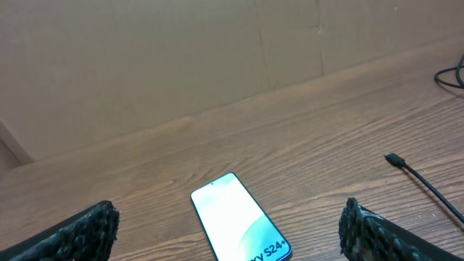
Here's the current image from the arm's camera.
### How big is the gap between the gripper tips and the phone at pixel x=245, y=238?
0.191 meters

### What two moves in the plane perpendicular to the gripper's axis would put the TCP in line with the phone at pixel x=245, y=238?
right: 0.015 meters and down: 0.153 meters

